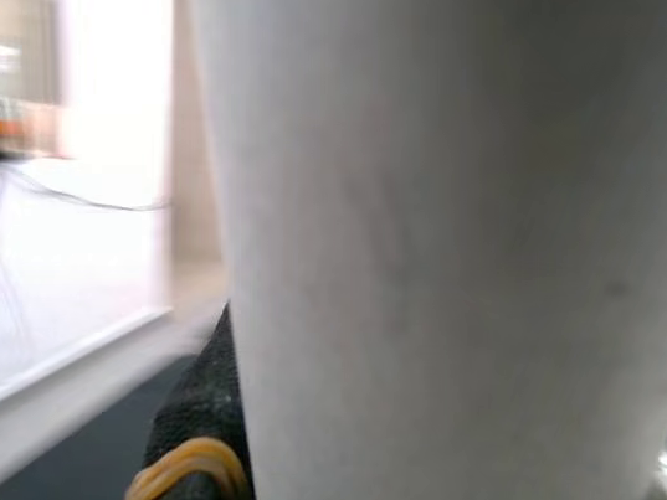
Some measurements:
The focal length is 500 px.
| measured distance the spot at pixel (175, 488) to the leg @ (439, 207) | 1.9 in |
| the leg @ (439, 207) camera range | 2.0 in |
| estimated 3D distance, the spot at pixel (533, 494) to the spot at pixel (457, 35) | 2.1 in |
